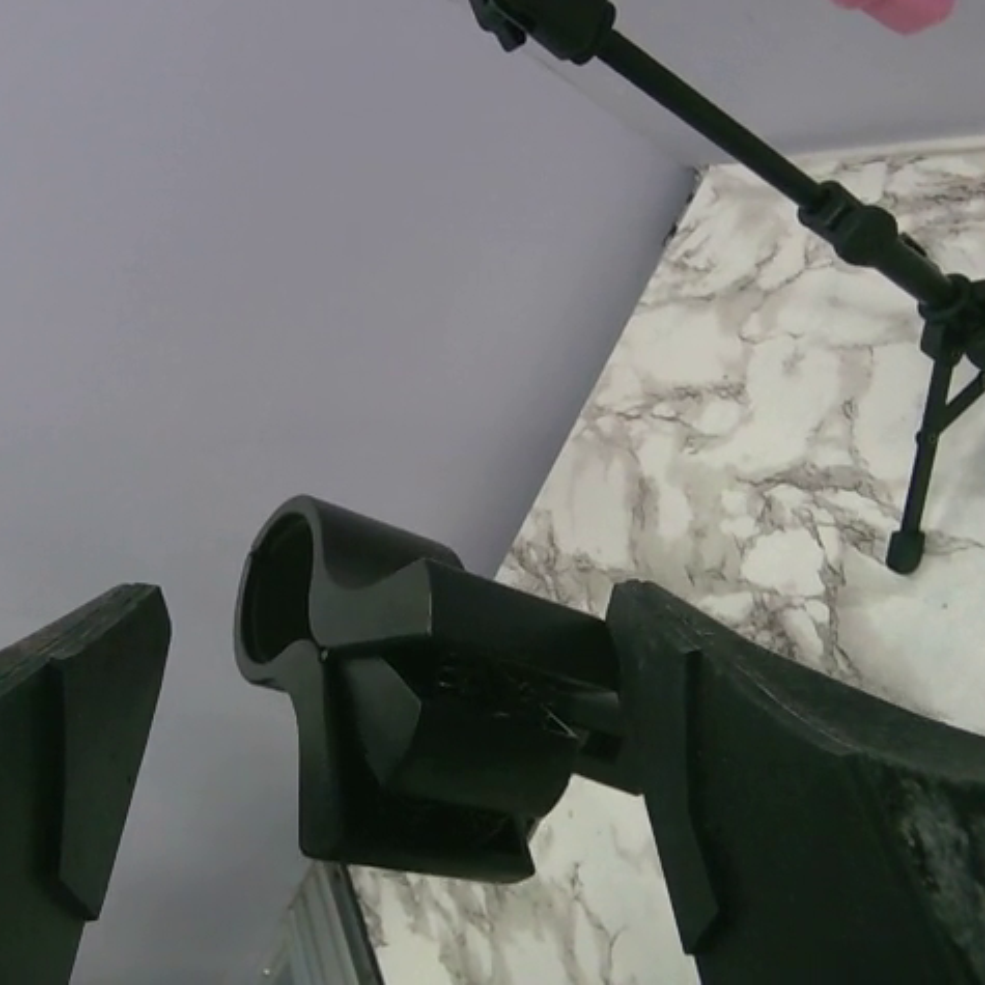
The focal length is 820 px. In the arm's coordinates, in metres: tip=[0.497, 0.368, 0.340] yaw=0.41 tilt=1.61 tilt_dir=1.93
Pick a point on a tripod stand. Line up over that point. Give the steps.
Tripod stand: at (961, 310)
Where the gripper would land: (387, 599)
Error right in the image ~ 0.072 m
Error up in the image ~ 0.204 m
Image right, in the arm's axes = (cos(yaw), sin(yaw)) = (cos(0.41), sin(0.41)) = (0.917, 0.399)
Image up, in the arm's axes = (-sin(yaw), cos(yaw)) = (-0.399, 0.917)
Move = error right * image right + error up * image up = 0.072 * (0.917, 0.399) + 0.204 * (-0.399, 0.917) = (-0.015, 0.216) m
Goal = tip + move = (0.497, 0.368) + (-0.015, 0.216) = (0.482, 0.584) m
Distance to move = sqrt((-0.015)**2 + 0.216**2) = 0.217 m
Already lined up (within 0.02 m)? 0.217 >= 0.02, so no
